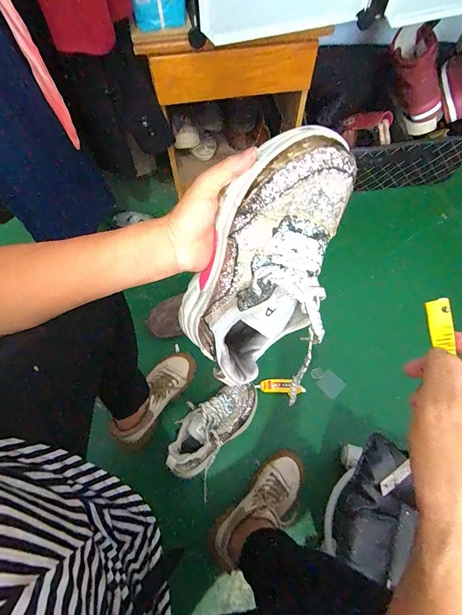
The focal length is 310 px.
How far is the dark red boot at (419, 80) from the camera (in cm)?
89.9
